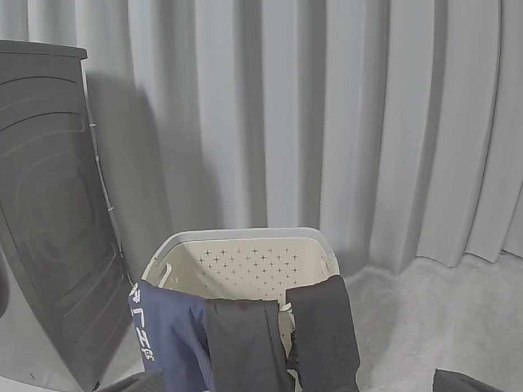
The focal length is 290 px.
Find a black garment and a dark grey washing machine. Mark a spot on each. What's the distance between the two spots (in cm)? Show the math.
Black garment: pixel (326, 360), depth ≈ 51.4 cm
Dark grey washing machine: pixel (43, 241), depth ≈ 50.6 cm
Gap in the image plane ≈ 63.4 cm
Depth gap = 51.4 − 50.6 = 0.8 cm
Straight-line distance = √(gap in the image plane² + depth gap²) = √(63.4² + 0.8²) = 63.4 cm
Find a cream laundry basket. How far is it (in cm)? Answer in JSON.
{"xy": [255, 262], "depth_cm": 74.2}
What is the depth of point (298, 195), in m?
0.925
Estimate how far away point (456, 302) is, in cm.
95.3
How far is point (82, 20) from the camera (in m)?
0.637
